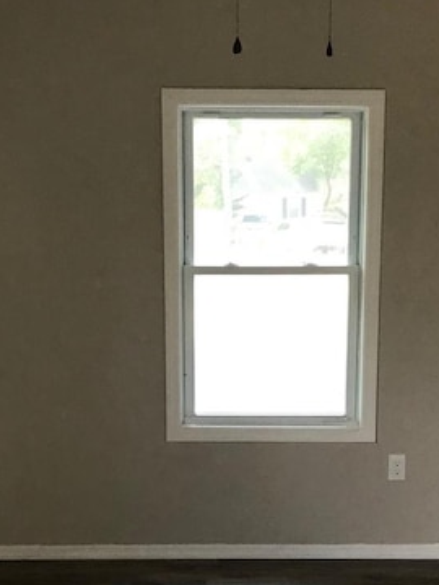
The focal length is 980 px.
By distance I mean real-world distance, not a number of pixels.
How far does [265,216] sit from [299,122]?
42cm

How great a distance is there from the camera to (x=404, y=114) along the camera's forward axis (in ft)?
14.1

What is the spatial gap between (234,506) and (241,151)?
1.57 metres

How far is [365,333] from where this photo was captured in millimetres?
4298

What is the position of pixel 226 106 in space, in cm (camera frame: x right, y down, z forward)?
(3, -77, 431)

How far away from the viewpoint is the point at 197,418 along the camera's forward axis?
440cm

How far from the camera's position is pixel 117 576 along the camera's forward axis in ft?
13.6

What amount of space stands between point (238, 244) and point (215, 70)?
72cm

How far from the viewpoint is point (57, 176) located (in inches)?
170

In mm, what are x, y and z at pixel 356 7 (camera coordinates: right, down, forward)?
(574, -1169, 4284)

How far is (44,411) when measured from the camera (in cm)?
434

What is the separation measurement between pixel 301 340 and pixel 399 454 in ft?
2.22

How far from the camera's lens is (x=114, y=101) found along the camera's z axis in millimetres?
4300

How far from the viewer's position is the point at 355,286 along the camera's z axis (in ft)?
14.2

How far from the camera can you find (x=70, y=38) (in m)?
4.29

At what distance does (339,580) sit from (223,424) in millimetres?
868

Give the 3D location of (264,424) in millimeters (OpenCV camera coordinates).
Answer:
(202, 598, 4378)

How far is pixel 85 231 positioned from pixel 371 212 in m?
1.23
